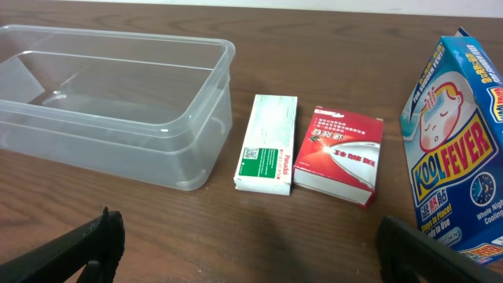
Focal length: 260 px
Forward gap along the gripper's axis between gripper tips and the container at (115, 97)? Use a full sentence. Along the tool axis, the container at (115, 97) sits beyond the tool tip by 28.2 centimeters.
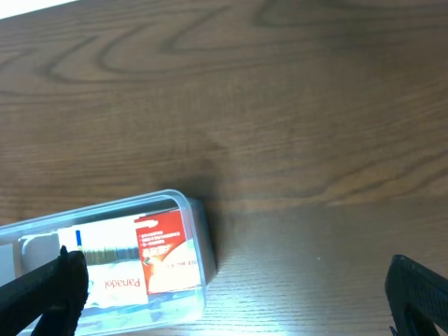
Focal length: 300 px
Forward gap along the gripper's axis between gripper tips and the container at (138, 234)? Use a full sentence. Along the tool axis, the container at (138, 234) sits beyond the tool tip by 21.0 centimeters.
